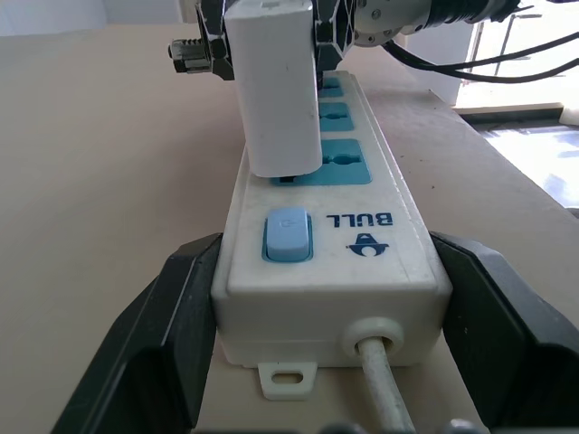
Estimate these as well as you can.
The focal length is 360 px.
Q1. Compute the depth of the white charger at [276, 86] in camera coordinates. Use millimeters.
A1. about 89 millimeters

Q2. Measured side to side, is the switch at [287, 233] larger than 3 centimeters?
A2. no

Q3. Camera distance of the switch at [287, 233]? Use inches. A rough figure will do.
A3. about 4 inches

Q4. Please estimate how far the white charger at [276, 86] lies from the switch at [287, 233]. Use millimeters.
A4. about 37 millimeters

